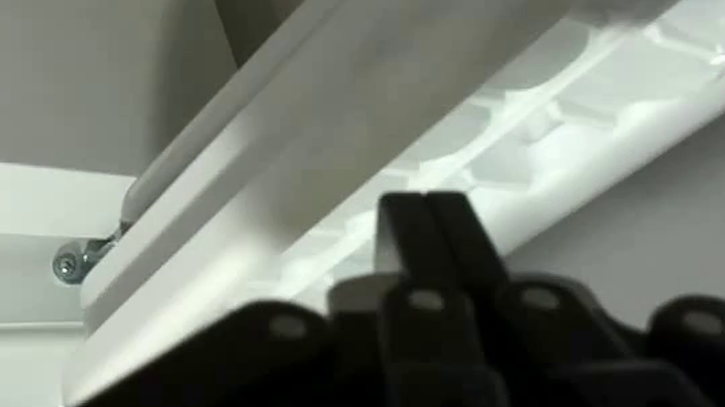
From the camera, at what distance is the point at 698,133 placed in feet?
1.029

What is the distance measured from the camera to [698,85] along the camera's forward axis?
28.5 centimetres

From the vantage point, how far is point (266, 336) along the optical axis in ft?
0.383

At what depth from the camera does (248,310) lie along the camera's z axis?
0.122 metres

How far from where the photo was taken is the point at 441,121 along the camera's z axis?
23.7cm

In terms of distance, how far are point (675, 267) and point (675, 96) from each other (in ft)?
0.197

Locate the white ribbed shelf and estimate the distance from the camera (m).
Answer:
(653, 71), 0.270 m

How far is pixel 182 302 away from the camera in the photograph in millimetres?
258

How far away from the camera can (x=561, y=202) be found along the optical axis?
12.69 inches

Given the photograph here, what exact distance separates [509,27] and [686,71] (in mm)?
83

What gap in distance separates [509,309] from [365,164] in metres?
0.121

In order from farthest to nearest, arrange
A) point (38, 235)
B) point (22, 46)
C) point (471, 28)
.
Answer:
point (38, 235) → point (22, 46) → point (471, 28)

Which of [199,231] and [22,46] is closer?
[199,231]

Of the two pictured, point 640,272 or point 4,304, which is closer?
point 640,272

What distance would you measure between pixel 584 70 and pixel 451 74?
0.143 feet

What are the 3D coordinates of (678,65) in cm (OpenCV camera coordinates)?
(8.3, -3.7, 27.1)

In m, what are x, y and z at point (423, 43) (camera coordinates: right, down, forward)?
(0.013, -0.036, 0.223)

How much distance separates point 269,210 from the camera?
9.89 inches
